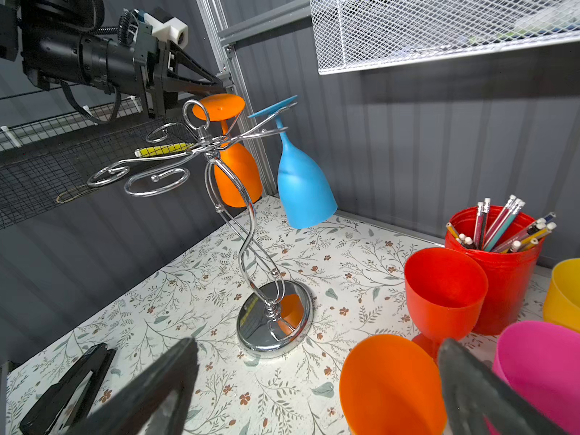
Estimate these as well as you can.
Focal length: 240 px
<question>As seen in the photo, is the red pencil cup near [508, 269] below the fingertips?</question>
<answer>no</answer>
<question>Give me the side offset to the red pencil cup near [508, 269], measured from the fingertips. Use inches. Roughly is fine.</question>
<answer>right: 9 in</answer>
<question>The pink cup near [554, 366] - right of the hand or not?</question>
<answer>yes</answer>
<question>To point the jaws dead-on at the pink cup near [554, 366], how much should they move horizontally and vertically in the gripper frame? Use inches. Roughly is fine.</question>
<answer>right: 8 in and down: 5 in</answer>
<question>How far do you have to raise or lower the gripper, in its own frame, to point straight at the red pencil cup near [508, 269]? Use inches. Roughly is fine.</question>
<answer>down: 4 in</answer>
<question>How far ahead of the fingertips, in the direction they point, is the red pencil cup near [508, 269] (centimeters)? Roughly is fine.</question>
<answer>approx. 17 cm</answer>
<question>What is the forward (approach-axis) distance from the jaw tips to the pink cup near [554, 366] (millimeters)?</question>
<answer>approx. 71 mm</answer>
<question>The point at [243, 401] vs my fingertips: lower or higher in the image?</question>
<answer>lower</answer>
